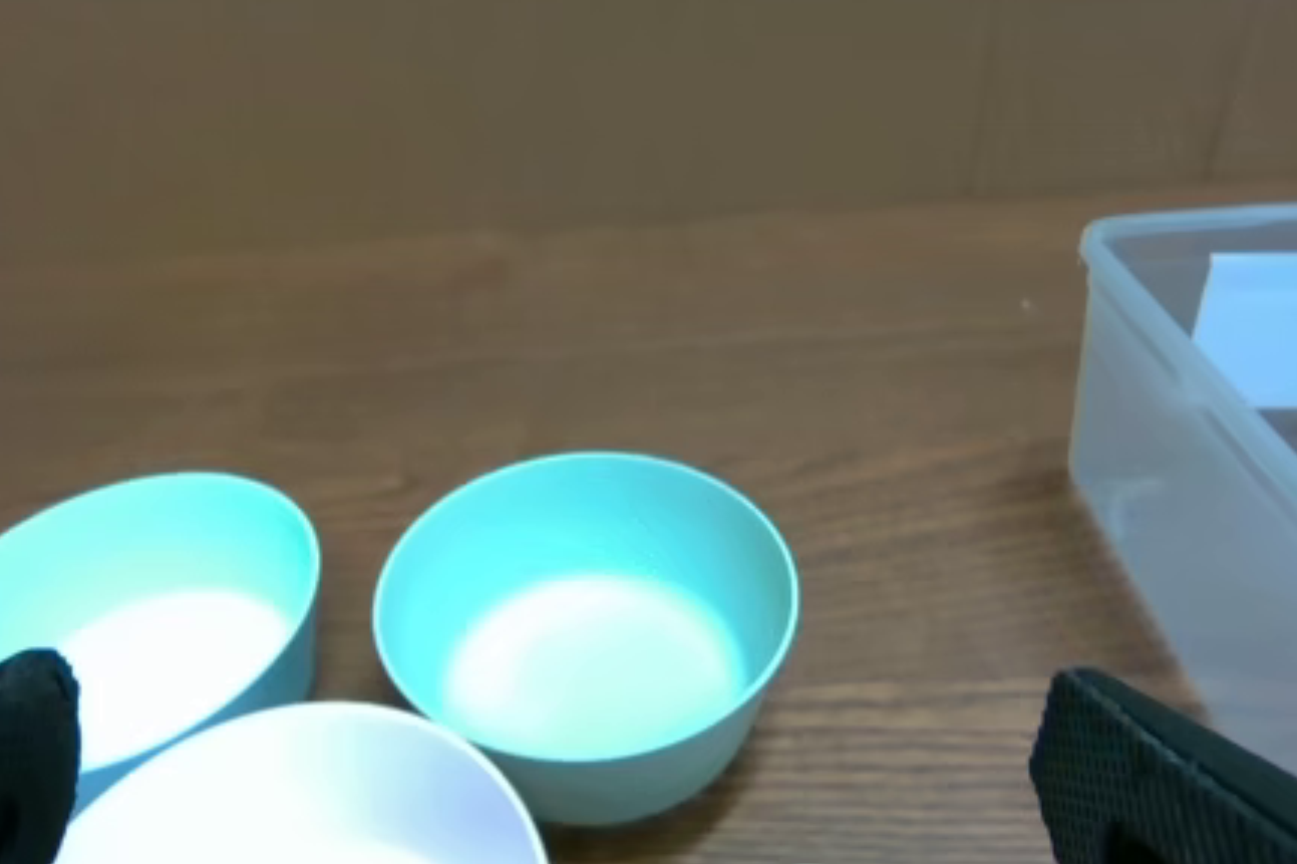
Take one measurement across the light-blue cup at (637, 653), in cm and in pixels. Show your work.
Real span ≈ 11.6 cm
Opposite edges: (460, 491), (740, 747)
Apparent span = √((740 - 460)² + (747 - 491)²) = 379 px
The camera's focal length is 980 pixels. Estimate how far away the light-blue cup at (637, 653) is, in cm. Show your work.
Distance = focal length · real span / apparent span = 980 · 11.6 / 379 = 30.0 cm
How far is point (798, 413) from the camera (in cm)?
42.3
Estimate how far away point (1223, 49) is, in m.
0.56
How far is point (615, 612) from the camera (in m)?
0.33
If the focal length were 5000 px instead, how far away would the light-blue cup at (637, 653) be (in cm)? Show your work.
Distance = focal length · real span / apparent span = 5000 · 11.6 / 379 = 153.0 cm
